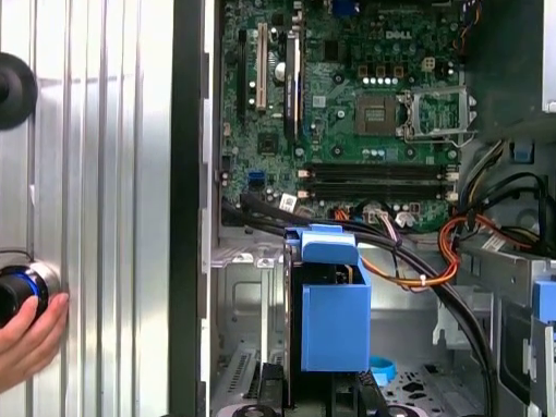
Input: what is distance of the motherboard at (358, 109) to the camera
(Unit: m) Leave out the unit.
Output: 0.440
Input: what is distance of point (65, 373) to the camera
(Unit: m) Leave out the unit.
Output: 0.483
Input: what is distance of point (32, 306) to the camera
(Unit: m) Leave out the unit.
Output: 0.438
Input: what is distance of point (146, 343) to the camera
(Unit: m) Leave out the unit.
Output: 0.472
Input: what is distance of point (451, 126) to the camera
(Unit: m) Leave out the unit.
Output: 0.434
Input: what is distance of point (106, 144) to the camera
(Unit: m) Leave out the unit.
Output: 0.474
